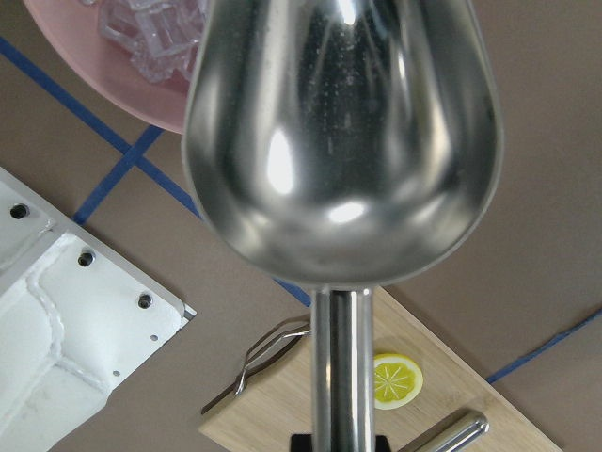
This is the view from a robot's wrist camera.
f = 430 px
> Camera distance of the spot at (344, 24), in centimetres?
Roughly 11.1 cm from the viewpoint.
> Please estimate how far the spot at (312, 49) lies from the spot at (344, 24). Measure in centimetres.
Roughly 1.0 cm.
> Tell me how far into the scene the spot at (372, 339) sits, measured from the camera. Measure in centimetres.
About 10.6 cm from the camera.
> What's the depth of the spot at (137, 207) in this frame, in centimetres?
About 35.5 cm.
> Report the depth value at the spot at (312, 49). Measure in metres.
Maybe 0.112 m.
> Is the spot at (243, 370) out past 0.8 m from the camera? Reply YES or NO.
NO
